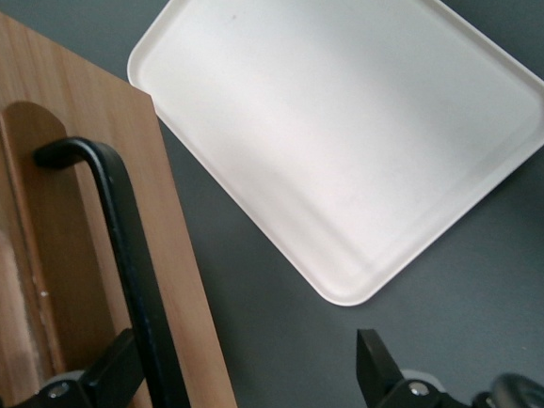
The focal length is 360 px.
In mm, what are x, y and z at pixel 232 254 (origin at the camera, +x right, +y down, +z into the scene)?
(-45, 56, 405)

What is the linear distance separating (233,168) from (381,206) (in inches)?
6.36

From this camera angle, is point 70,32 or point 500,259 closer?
point 500,259

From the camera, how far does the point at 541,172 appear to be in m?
0.319

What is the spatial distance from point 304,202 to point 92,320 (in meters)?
0.267

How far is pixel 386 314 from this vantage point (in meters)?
0.356

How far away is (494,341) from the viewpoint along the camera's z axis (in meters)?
0.329

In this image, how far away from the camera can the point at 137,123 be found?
0.221 meters

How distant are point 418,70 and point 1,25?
326 mm

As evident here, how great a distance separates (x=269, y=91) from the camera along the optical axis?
39.0 cm

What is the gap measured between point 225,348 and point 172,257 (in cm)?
23.7

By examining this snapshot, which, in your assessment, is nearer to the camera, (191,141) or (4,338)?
(4,338)

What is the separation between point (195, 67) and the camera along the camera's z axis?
41.6 cm

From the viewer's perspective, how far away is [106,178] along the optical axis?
127mm

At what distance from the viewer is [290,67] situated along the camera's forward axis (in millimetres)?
384

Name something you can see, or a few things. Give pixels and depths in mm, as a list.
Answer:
- tray (340, 126): 369 mm
- handle (128, 239): 125 mm

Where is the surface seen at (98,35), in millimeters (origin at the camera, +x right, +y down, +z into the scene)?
(-220, -214, 457)

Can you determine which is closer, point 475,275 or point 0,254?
point 0,254
